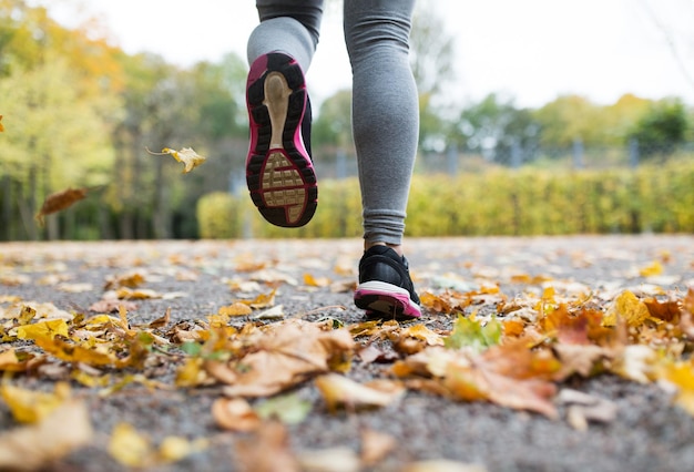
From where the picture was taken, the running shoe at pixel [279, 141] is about 4.2 feet away.
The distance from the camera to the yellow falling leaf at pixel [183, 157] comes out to 4.4 feet.
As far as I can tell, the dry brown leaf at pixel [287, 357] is 3.5 feet from the camera.
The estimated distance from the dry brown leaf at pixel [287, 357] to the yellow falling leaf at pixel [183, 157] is 1.4 feet.
